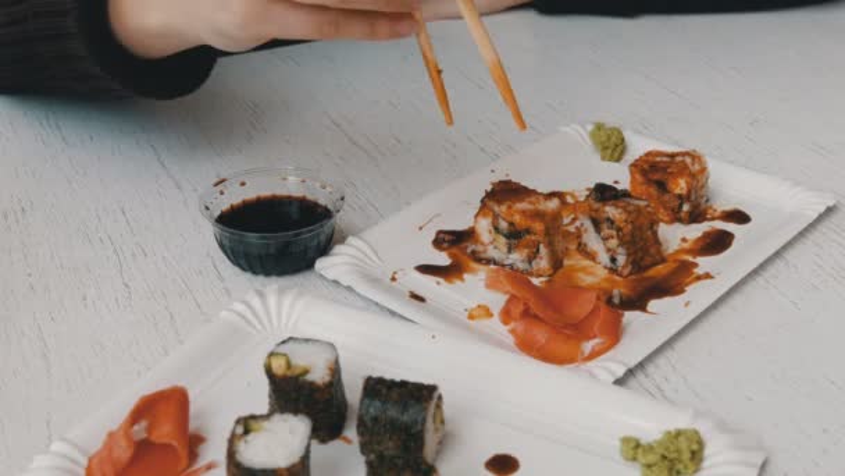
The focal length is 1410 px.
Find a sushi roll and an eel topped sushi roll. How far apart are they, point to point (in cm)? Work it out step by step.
Sushi roll: pixel (307, 384), depth ≈ 50.5 cm
Eel topped sushi roll: pixel (617, 230), depth ≈ 60.5 cm
Offset in the image plane ≈ 13.7 cm
Depth offset = 60.5 − 50.5 = 10.0 cm
Straight-line distance = √(offset in the image plane² + depth offset²) = √(13.7² + 10.0²) = 17.0 cm
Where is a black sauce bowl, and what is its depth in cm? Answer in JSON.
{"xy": [273, 242], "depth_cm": 59.7}
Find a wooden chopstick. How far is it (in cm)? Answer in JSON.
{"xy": [432, 68], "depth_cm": 60.2}
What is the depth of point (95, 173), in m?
0.697
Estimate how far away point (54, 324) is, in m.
0.578
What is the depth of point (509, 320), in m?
0.576
